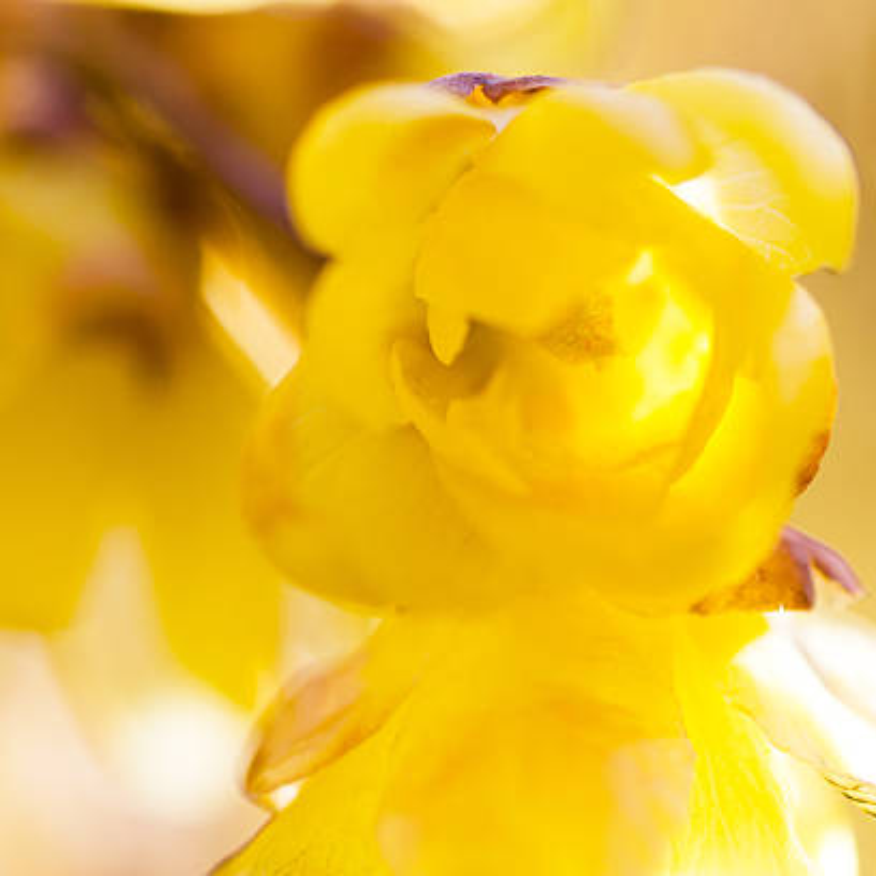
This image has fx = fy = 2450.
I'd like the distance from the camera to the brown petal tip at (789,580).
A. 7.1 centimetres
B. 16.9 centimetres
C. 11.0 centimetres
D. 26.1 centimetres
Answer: A.
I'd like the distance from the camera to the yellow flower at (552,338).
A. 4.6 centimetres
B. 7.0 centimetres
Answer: B.
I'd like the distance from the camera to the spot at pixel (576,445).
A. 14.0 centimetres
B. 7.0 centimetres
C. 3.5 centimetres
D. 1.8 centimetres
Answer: B.
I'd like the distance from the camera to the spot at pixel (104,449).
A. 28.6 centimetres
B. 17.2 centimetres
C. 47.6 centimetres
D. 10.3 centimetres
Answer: D.
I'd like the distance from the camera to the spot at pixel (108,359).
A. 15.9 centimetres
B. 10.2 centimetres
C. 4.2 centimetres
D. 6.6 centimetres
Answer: B.
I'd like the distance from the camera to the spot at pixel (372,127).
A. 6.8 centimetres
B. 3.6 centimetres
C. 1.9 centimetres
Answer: A.
